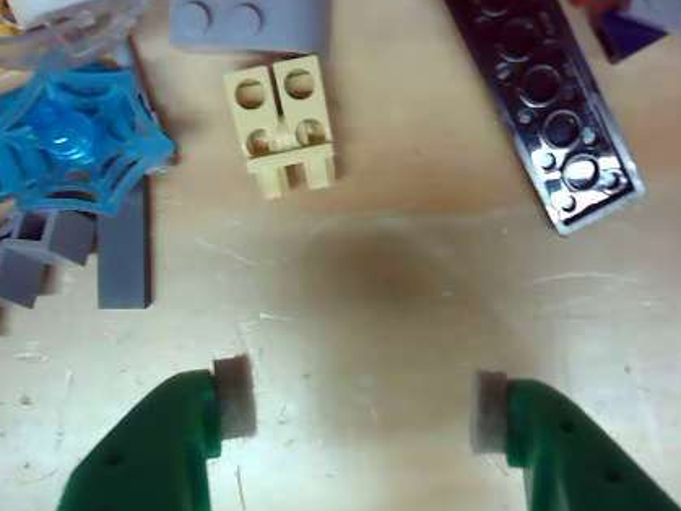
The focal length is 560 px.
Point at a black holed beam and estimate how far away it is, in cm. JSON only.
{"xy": [532, 65], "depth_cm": 13.1}
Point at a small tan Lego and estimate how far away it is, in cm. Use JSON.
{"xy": [283, 121], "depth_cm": 12.7}
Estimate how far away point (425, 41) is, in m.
0.137
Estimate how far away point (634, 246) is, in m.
0.141
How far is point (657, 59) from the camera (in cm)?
13.8
